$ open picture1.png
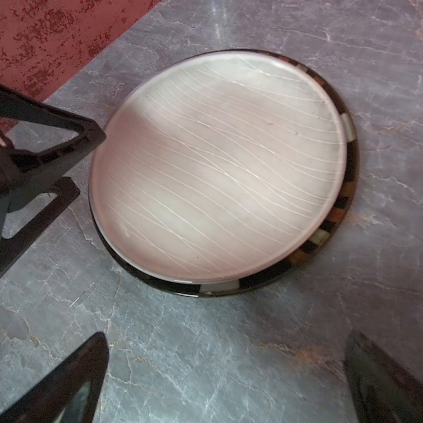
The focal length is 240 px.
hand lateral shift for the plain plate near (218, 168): 1 mm to the left
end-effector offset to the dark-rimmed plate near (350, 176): 93 mm to the right, 30 mm up, 102 mm forward
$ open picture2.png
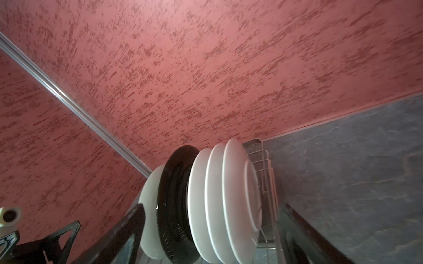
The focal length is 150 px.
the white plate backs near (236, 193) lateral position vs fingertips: 42 mm to the right
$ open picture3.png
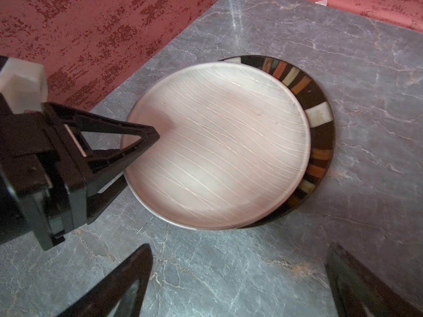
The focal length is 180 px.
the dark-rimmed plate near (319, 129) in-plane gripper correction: 98 mm to the right, 20 mm up
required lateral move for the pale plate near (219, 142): Left
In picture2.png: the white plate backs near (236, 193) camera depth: 216 mm
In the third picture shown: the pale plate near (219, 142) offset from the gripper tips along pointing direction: 138 mm
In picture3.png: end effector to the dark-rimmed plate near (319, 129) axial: 131 mm
